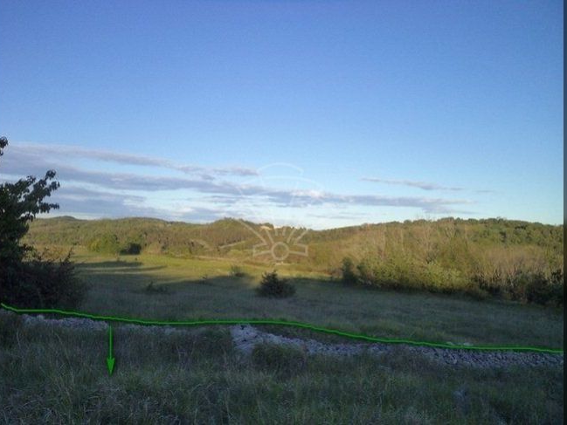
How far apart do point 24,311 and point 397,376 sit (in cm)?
537

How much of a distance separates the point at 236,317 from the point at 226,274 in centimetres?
142

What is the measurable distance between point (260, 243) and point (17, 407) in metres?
5.22

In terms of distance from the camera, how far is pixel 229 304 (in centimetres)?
794

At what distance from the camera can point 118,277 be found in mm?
8350

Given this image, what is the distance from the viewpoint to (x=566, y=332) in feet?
6.17

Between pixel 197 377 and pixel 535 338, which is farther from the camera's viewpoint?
pixel 535 338

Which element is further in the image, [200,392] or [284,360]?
[284,360]

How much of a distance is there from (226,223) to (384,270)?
9.48 feet

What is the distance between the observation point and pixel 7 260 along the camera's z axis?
7.15 metres

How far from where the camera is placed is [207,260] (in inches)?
343

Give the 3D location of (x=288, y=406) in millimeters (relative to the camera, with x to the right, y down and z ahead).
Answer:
(37, 1374, 3549)

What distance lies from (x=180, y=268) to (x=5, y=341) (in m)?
3.83

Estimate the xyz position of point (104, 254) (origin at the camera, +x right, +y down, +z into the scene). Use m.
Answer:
(-2.94, 0.69, 8.21)

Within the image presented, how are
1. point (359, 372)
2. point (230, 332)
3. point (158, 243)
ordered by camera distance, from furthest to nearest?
point (158, 243), point (230, 332), point (359, 372)

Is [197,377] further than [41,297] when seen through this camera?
No

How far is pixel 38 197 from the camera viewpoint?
7.01 meters

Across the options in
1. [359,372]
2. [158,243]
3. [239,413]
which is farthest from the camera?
[158,243]

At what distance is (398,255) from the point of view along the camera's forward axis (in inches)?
343

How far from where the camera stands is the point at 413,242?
8.60 meters

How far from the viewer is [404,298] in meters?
8.53

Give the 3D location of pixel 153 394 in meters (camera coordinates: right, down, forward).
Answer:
(-0.92, 1.29, 3.54)

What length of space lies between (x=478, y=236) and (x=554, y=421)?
466cm
